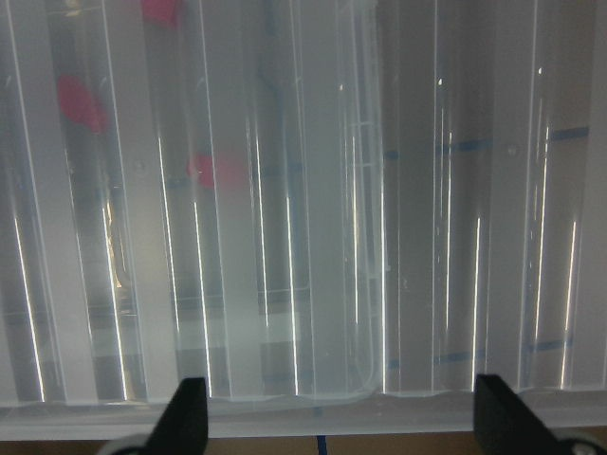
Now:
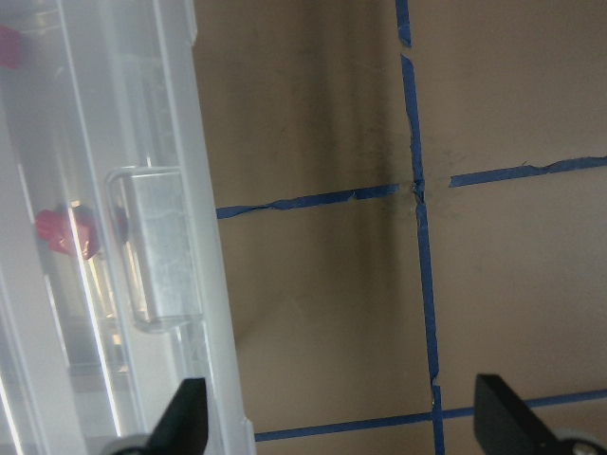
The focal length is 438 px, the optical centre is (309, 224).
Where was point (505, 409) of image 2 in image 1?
on the gripper
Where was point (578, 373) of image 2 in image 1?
out of view
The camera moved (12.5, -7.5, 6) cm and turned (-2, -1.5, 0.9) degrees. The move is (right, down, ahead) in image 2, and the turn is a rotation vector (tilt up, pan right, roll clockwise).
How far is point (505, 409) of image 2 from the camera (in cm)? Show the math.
Match in image 1: it moves with the camera, so can't triangulate
Depth by eye ≈ 12.2 cm
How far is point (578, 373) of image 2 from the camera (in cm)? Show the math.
Match in image 1: out of view, so can't triangulate
Depth by eye ≈ 43.9 cm
